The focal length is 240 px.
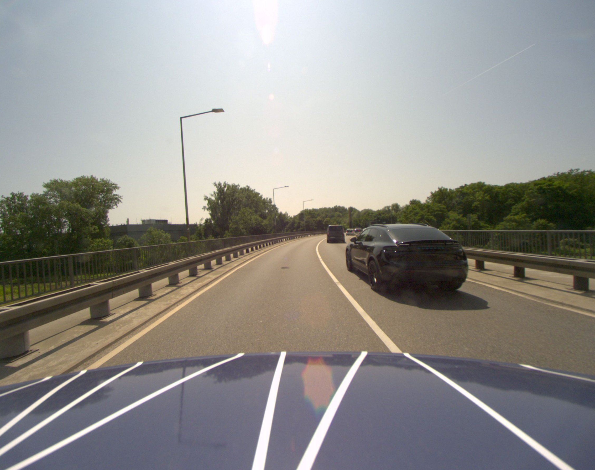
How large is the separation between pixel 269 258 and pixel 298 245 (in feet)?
34.3

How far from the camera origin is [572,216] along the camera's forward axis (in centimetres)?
7619

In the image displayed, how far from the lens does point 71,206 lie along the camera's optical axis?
71.5 meters

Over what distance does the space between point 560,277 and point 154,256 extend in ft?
41.5

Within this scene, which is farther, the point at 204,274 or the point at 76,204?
the point at 76,204

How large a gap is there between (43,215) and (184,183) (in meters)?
94.1

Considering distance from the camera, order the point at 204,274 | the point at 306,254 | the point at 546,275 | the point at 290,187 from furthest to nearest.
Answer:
the point at 290,187 → the point at 306,254 → the point at 204,274 → the point at 546,275

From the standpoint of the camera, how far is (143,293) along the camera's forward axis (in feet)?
15.7

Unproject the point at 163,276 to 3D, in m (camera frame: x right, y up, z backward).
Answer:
(-3.24, -0.99, -5.53)

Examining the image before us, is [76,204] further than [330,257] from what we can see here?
Yes

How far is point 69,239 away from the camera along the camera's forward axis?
7502 cm

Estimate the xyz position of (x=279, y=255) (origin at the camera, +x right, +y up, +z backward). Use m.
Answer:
(-1.29, -1.35, -15.57)

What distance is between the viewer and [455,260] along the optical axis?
13.4ft

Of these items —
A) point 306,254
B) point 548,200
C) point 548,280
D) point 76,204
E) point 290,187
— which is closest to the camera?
point 548,280

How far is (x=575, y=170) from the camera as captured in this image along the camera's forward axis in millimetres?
83268

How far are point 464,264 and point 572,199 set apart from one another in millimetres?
107898

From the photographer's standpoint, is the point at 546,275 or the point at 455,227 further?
the point at 455,227

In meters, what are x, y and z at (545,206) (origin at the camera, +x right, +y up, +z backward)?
(73.87, 8.49, -76.44)

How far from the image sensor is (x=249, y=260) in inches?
507

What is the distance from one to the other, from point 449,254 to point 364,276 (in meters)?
2.85

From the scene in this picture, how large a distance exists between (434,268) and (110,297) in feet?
18.1

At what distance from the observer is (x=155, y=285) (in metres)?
5.25

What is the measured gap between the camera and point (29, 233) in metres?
68.9
